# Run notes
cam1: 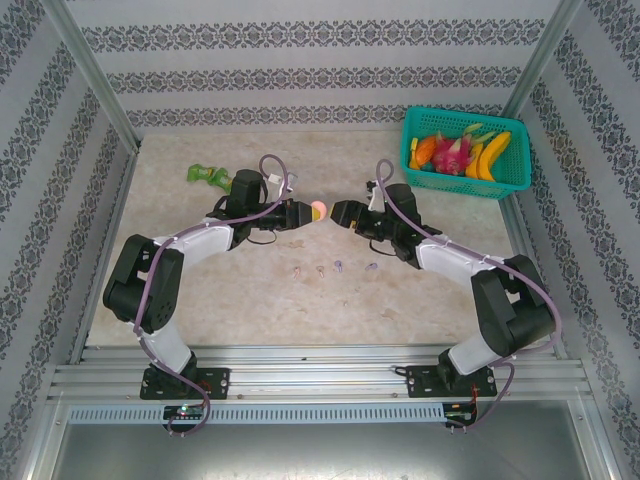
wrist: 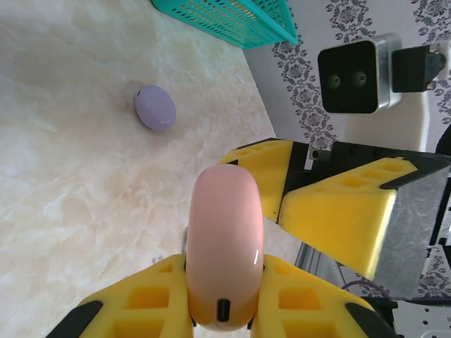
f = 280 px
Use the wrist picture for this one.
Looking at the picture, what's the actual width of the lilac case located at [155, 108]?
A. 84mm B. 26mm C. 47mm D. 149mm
C. 47mm
